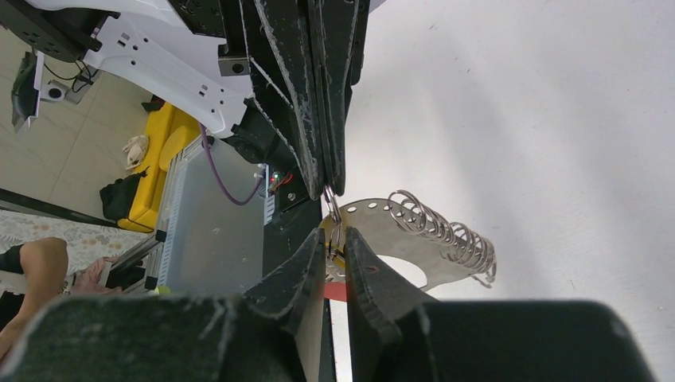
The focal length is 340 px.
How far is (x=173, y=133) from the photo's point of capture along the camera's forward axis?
2.49 meters

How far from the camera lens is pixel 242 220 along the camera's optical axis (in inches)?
26.37

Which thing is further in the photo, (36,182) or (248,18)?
(36,182)

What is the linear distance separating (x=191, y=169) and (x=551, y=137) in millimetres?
853

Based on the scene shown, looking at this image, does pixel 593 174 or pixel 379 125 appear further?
pixel 379 125

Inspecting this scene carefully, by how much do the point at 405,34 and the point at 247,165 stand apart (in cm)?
41.1

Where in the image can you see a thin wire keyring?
(330,203)

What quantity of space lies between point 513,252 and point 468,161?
0.12m

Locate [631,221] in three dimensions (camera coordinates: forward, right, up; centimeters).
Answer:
(28.9, 24.9, -2.3)

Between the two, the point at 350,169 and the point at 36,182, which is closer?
the point at 350,169

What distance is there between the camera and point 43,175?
87.83 inches

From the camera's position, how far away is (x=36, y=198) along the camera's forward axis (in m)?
2.16

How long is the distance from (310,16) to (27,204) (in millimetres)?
2732

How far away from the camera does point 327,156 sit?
0.470 ft

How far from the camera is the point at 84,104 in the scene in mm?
2594

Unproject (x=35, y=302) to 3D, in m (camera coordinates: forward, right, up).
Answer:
(0.834, -0.742, -0.265)

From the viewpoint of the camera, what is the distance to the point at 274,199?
627mm

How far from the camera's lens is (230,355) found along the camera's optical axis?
0.03 metres
